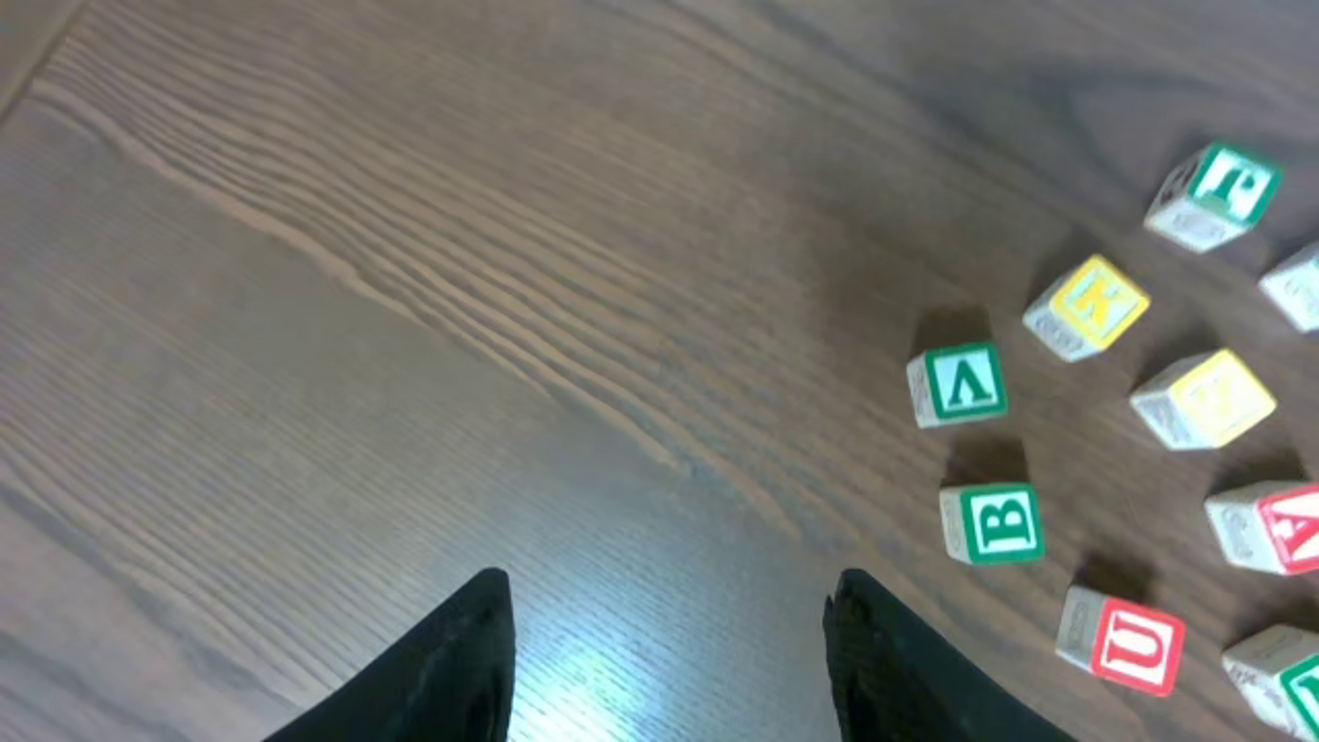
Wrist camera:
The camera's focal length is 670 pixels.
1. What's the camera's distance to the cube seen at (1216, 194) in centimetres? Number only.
28.1
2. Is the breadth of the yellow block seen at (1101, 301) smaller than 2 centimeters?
no
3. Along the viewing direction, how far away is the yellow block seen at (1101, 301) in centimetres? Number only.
27.9
